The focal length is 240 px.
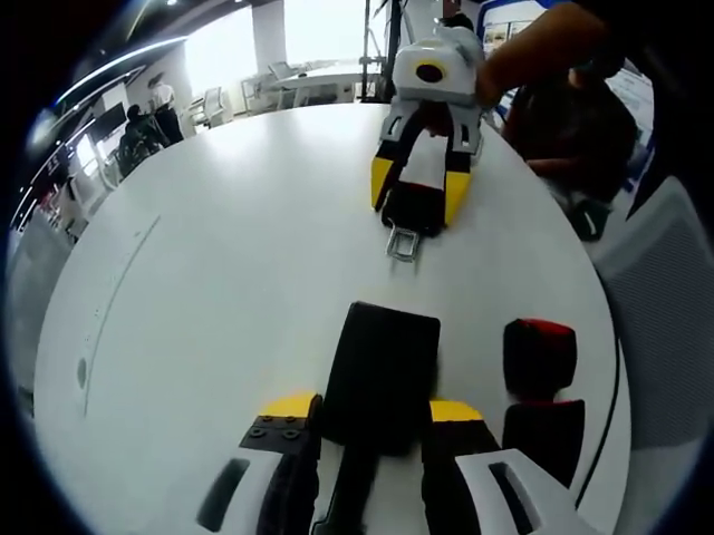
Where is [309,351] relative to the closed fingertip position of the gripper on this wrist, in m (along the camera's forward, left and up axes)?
(0.024, 0.040, 0.017)

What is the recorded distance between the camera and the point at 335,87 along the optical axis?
172.9 centimetres

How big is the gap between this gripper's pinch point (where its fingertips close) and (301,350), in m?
0.054

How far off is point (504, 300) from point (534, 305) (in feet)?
0.099

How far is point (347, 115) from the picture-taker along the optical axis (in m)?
0.393

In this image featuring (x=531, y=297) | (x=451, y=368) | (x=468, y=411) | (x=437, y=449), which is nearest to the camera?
(x=437, y=449)

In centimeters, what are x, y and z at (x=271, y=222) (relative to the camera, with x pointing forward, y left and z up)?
(20.6, 9.1, 6.0)

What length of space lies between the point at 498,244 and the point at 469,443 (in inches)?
6.95

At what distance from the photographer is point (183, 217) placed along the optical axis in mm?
225

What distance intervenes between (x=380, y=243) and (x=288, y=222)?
0.293ft

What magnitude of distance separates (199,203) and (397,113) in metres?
0.264

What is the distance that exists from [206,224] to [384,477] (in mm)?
280

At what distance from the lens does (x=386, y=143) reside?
0.639 ft

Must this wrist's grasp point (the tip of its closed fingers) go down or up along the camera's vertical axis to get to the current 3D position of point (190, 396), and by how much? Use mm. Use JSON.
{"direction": "down", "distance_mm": 20}

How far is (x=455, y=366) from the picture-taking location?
0.133 m

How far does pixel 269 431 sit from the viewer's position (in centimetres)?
6.7

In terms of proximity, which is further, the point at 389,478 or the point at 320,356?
the point at 320,356

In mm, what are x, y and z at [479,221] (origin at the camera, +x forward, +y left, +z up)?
(204, -108, 62)

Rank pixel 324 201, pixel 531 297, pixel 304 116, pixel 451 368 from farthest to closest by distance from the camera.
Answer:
pixel 304 116 > pixel 324 201 > pixel 531 297 > pixel 451 368

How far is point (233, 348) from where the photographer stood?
139 millimetres

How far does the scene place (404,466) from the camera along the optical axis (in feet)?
0.330

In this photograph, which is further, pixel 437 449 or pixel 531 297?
pixel 531 297

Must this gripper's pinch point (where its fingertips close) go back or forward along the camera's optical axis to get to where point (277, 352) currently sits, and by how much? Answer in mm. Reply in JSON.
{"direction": "forward", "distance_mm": 23}

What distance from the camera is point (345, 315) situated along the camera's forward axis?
15.3cm

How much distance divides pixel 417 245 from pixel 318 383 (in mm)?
125

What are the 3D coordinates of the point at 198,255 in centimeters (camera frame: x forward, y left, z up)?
(18.7, 16.6, 2.9)

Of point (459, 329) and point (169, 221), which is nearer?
point (459, 329)
